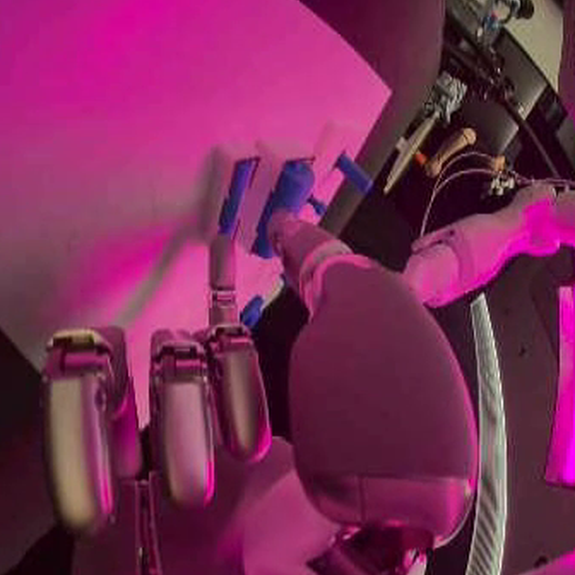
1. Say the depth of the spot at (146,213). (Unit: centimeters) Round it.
9cm
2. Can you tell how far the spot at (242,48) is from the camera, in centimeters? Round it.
8cm
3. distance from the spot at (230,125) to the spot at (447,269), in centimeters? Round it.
39cm
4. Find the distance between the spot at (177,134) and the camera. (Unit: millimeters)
81mm
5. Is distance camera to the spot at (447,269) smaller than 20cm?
no
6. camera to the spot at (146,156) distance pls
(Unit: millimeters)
75mm
